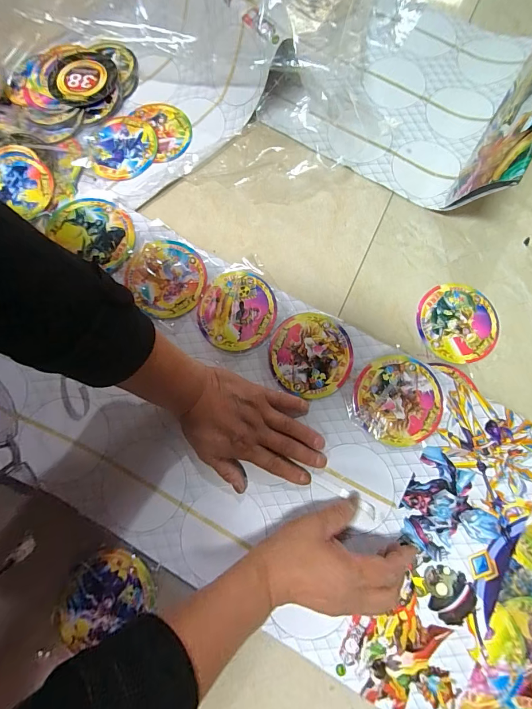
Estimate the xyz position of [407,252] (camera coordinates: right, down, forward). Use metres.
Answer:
(0.182, -0.134, 0.412)

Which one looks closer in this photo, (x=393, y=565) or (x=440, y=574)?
(x=393, y=565)

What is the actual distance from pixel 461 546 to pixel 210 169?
529 millimetres

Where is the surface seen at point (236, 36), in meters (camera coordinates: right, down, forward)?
(-0.038, -0.404, 0.372)

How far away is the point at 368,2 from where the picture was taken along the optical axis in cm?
42.8

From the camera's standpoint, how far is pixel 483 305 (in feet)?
1.320

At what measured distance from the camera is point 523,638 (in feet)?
1.249

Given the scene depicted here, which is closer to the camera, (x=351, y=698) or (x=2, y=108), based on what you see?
(x=351, y=698)

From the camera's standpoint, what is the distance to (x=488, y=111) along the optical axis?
1.337 ft

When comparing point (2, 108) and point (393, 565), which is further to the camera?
point (2, 108)

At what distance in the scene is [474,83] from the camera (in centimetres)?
41.7

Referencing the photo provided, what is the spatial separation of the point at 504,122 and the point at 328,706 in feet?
2.130

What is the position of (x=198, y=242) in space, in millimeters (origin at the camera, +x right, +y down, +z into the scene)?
(-87, -151, 433)

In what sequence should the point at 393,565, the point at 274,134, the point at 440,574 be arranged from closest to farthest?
the point at 393,565 → the point at 440,574 → the point at 274,134

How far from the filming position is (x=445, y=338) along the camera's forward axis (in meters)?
0.403

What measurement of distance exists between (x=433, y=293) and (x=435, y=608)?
12.93 inches

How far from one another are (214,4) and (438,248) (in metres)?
0.424

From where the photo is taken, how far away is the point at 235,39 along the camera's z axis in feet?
1.223

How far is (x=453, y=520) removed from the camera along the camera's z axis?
38.6 centimetres

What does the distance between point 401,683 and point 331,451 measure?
214 millimetres

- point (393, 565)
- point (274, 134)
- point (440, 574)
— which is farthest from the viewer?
point (274, 134)

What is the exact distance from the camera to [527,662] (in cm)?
37.8

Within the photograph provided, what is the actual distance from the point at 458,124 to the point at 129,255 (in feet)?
1.571
